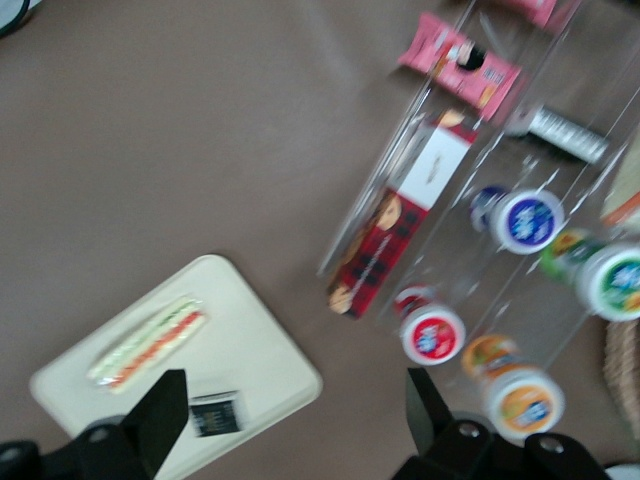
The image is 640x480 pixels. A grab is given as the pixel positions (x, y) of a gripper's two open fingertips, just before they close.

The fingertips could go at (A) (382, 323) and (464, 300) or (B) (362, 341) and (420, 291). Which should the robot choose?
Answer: A

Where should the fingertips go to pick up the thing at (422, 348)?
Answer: [[395, 352], [461, 296]]

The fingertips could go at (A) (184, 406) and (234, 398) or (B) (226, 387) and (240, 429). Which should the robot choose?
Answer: B

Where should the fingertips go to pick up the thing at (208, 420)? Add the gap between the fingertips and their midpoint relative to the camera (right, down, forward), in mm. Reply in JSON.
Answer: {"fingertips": [[197, 407], [247, 402]], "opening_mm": 79, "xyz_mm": [-153, 247, 575]}

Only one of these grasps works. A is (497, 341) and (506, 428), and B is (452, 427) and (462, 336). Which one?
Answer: A

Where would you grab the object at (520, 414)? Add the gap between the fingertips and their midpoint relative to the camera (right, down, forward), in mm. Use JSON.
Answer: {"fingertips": [[470, 407], [548, 361]], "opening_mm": 79, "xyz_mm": [162, 127, 336]}

